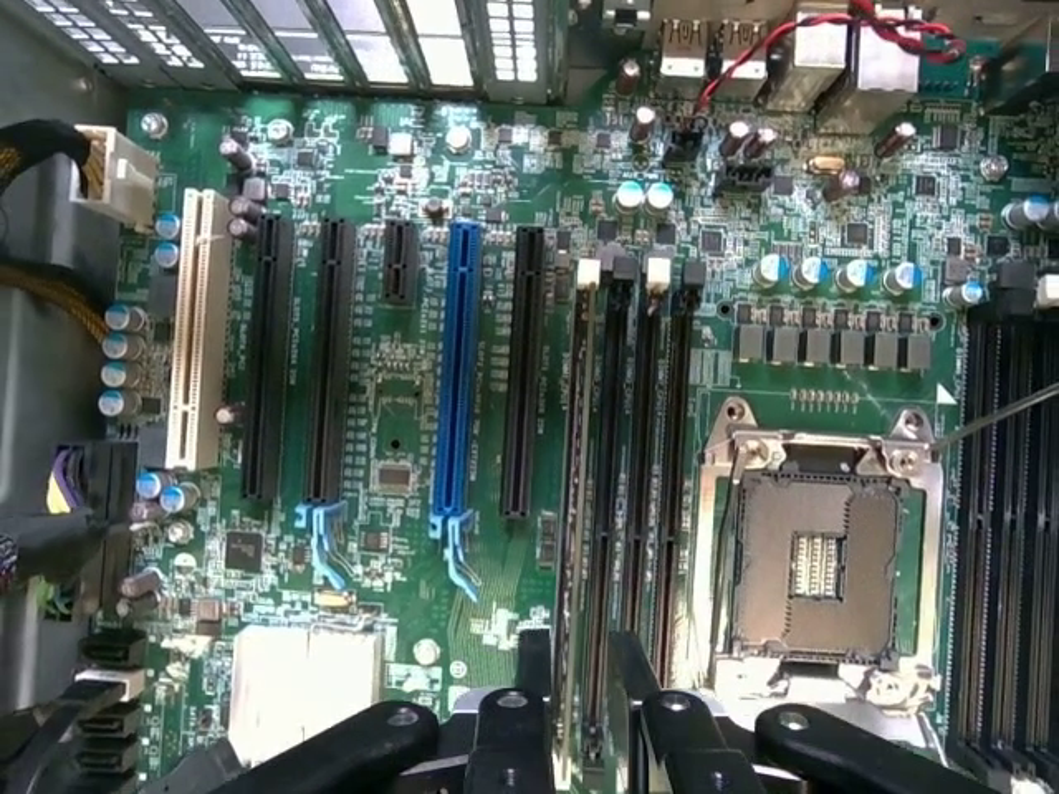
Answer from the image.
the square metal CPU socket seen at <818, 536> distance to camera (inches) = 8
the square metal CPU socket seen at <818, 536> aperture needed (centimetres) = 5
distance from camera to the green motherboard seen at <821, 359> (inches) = 8
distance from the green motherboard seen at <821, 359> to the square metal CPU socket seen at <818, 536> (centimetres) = 6
